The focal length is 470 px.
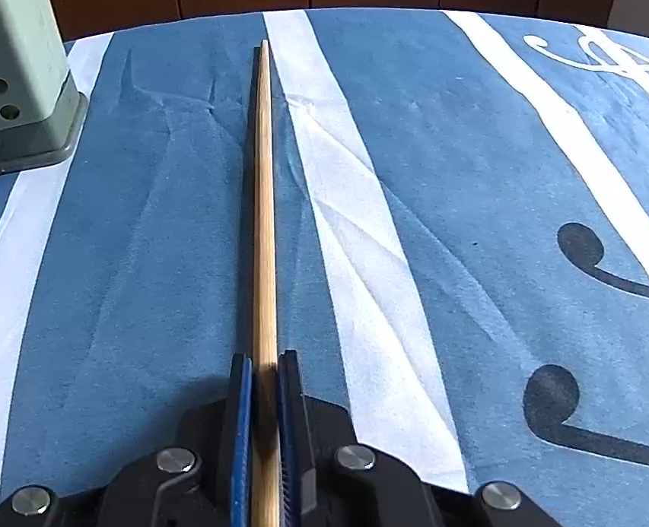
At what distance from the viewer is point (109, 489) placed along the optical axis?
0.067m

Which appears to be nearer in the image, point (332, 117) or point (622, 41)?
point (332, 117)

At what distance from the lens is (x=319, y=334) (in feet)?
0.465

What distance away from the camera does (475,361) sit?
0.452 ft

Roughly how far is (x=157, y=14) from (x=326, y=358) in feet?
4.435

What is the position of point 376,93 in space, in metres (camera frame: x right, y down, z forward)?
(0.028, -0.086, 0.226)

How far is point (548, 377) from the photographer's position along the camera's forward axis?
13.4cm

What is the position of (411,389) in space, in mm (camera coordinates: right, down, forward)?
(26, 36, 132)

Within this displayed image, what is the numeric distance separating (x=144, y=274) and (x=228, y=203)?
4.3 centimetres

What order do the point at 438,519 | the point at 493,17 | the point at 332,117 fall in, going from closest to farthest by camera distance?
1. the point at 438,519
2. the point at 332,117
3. the point at 493,17

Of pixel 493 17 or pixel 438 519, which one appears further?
pixel 493 17

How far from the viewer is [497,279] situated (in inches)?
6.22

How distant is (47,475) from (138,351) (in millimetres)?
48

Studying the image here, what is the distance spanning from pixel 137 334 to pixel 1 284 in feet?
0.208

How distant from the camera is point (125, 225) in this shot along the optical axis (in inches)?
6.49

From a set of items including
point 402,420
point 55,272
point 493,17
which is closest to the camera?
point 402,420

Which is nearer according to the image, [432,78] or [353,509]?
[353,509]

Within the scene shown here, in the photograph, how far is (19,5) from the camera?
0.135 metres

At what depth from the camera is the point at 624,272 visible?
0.162 m

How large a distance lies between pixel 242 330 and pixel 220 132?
0.333ft

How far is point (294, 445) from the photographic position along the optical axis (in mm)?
86

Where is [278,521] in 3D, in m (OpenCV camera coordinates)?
(-0.010, 0.065, 0.105)

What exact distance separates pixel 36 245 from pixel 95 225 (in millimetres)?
26
